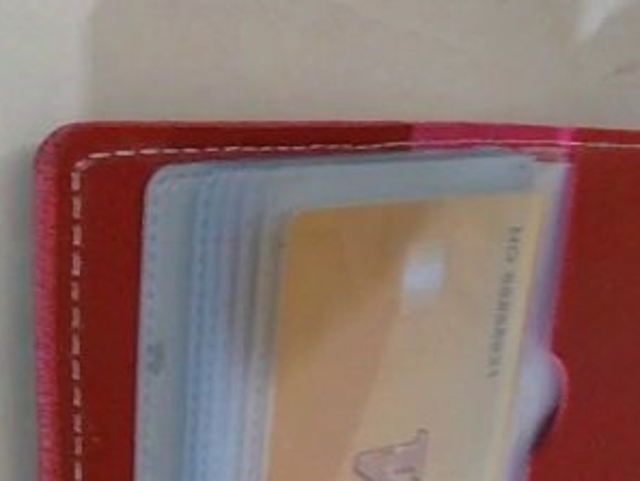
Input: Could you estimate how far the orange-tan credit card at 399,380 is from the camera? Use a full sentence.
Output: The depth of the orange-tan credit card at 399,380 is 118 mm.
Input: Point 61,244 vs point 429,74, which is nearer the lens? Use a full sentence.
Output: Out of point 61,244 and point 429,74, closest to the camera is point 61,244.
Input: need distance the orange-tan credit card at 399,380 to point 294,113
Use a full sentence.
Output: The estimated distance from point 294,113 to the orange-tan credit card at 399,380 is 40 mm.
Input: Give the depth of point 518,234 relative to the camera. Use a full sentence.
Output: From the lens, point 518,234 is about 131 mm away.
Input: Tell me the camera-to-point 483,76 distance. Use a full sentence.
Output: The estimated depth of point 483,76 from the camera is 138 mm.
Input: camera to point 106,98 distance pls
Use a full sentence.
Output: In camera coordinates, point 106,98 has a depth of 92 mm.
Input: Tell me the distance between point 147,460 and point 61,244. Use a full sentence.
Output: As the crow flies, point 147,460 to point 61,244 is 27 mm.
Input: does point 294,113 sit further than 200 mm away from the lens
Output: no
